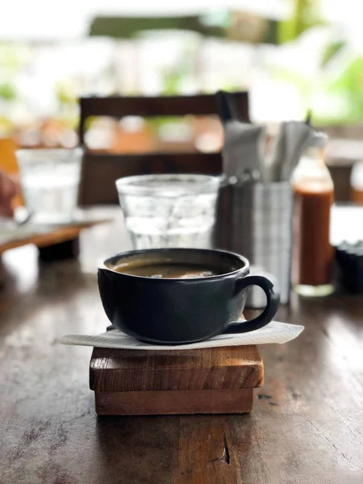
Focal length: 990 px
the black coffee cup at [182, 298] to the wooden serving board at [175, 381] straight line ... 0.060 m
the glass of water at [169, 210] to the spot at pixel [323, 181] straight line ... 0.173 m
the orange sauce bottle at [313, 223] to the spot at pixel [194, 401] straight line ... 0.334 m
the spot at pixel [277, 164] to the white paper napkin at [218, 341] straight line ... 0.267 m
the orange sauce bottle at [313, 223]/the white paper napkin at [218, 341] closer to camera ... the white paper napkin
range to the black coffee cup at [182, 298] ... 0.679 m
